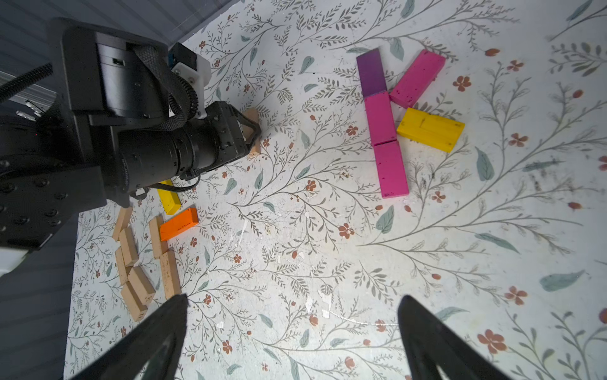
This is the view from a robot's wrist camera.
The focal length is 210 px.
Looking at this frame, how far are the fingertips from the slanted pink block at (382, 129)? Use a full sentence.
Answer: Measured at the fingertips, my distance to the slanted pink block at (382, 129) is 9.1 inches.
left/right + up/down from the gripper's centerline to the purple block at (370, 60)
Use a full sentence.
Answer: The lateral and vertical move bringing the gripper in line with the purple block at (370, 60) is 3.9 inches right and 4.0 inches up.
Lining up with the slanted yellow block at (435, 131) — what's the left/right and up/down move for the gripper? Use a full sentence.
Answer: The gripper is lined up with the slanted yellow block at (435, 131) once it moves 6.2 inches right and 1.3 inches up.
I want to know the distance between the gripper fingertips and the angled pink block at (426, 66). Use a full sentence.
Answer: The separation between the fingertips and the angled pink block at (426, 66) measures 11.3 inches.
After going 20 inches forward, am I still short of the purple block at (370, 60)?
Answer: Nope
